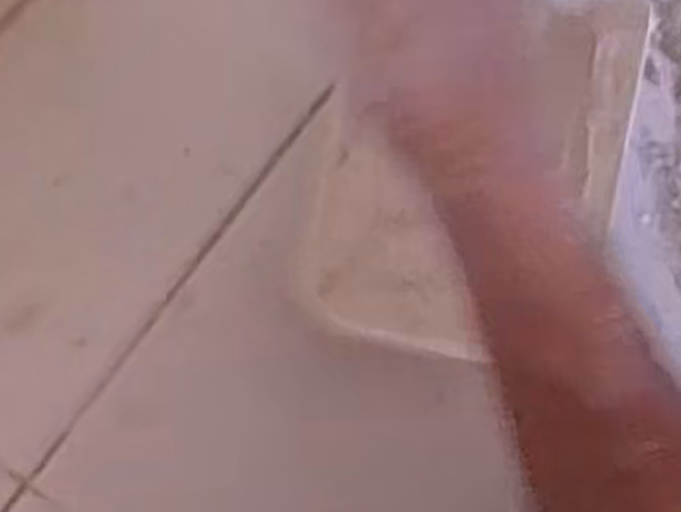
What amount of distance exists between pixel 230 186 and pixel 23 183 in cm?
10.4

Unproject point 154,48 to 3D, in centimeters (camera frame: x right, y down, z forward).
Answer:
(-9.2, -10.4, 62.0)

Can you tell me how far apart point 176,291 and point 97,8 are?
0.147m

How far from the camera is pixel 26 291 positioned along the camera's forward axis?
2.036 ft

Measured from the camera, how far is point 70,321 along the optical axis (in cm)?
62.0

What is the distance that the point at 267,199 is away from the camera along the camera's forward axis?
0.609m

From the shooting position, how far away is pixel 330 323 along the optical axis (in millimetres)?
583

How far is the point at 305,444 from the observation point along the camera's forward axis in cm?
59.0

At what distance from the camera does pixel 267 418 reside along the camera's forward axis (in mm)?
598

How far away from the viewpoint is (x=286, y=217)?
602mm

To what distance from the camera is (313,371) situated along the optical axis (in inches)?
23.20

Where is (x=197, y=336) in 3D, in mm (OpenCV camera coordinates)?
(-71, 41, 612)

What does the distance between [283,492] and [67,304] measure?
14.6 cm

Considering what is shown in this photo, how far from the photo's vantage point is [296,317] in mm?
592

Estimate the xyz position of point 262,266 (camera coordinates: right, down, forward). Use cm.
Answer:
(-3.8, 0.6, 60.6)
